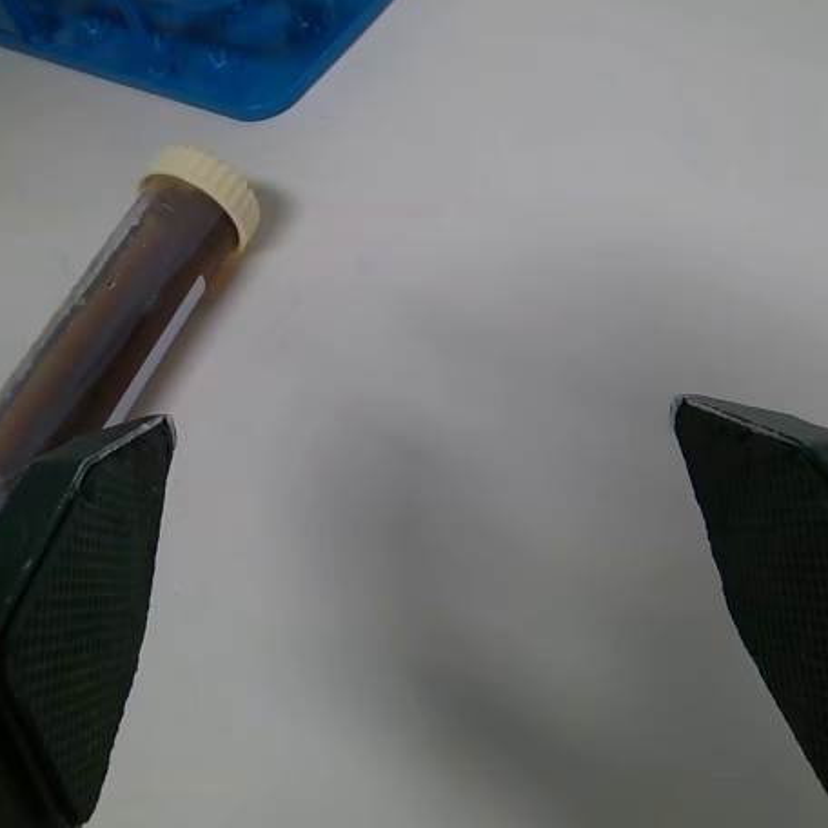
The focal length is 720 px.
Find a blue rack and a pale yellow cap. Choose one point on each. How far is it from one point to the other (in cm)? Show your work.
Blue rack: pixel (231, 37), depth ≈ 24.9 cm
Pale yellow cap: pixel (184, 164), depth ≈ 19.3 cm
Offset in the image plane ≈ 6.2 cm
Depth offset = 24.9 − 19.3 = 5.6 cm
Straight-line distance = √(offset in the image plane² + depth offset²) = √(6.2² + 5.6²) = 8.4 cm
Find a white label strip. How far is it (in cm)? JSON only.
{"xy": [191, 300], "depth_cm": 18.9}
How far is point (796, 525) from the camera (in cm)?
7.3
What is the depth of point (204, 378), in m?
0.189
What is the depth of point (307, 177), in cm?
22.5
